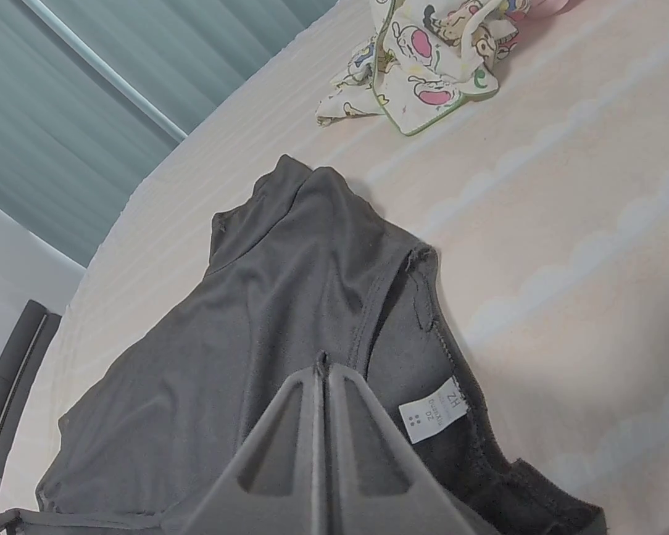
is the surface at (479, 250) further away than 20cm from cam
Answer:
No
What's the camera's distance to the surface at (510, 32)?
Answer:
20.9cm
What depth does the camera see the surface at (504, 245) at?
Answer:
16.3cm
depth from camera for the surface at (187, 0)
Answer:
101.6cm
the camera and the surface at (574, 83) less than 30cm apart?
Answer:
Yes
